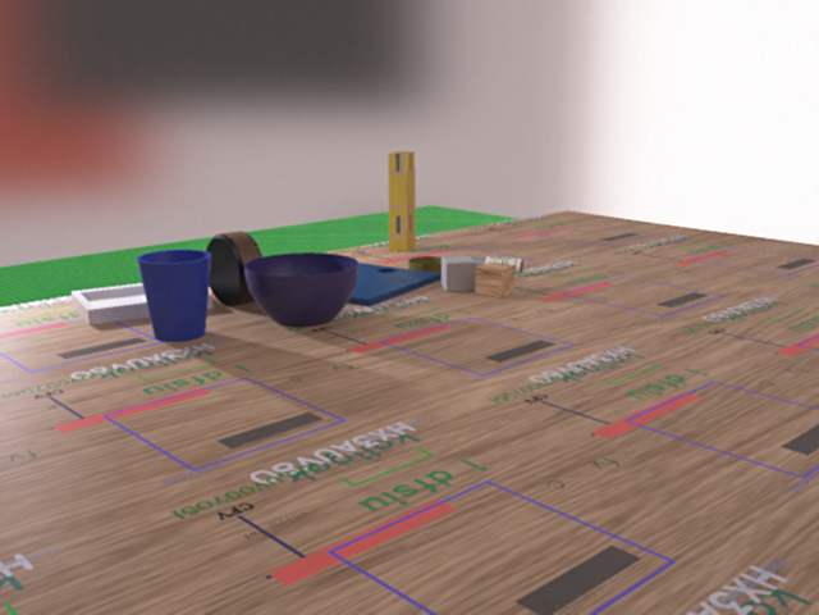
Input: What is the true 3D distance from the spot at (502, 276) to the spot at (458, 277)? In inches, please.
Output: 2.3
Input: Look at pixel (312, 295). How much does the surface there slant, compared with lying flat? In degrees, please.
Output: 74
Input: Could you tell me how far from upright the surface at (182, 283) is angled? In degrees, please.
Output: 8
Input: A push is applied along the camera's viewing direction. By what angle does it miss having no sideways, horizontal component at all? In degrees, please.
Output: 75
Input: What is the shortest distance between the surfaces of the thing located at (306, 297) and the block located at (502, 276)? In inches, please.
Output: 6.5
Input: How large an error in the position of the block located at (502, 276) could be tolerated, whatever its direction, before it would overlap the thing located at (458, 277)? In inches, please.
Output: 0.3
